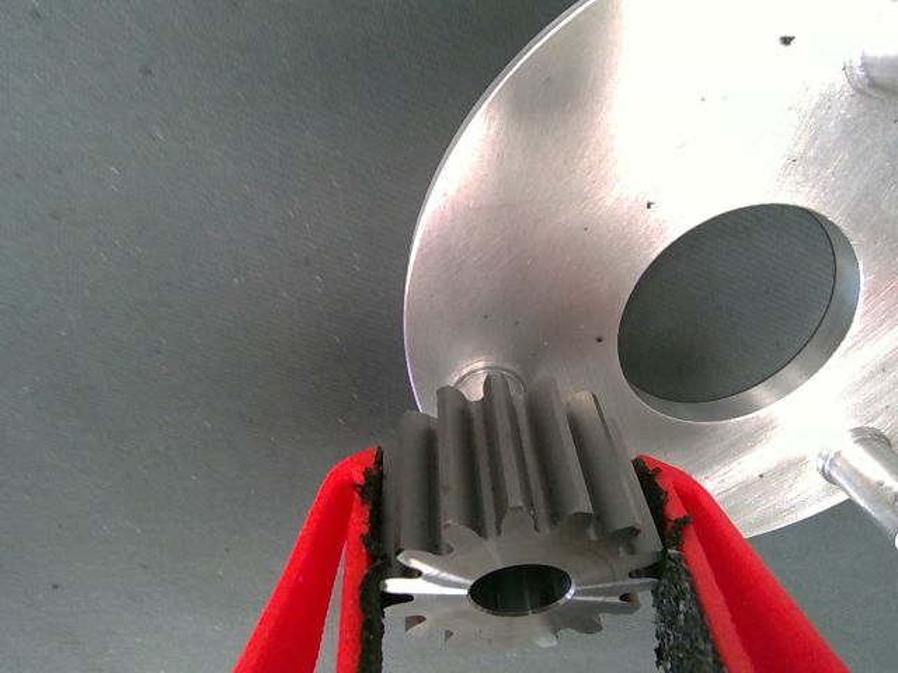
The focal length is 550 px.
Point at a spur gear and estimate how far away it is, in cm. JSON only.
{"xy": [519, 533], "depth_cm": 7.5}
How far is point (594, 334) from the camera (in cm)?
11.0
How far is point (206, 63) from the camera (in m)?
0.09
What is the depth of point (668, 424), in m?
0.12
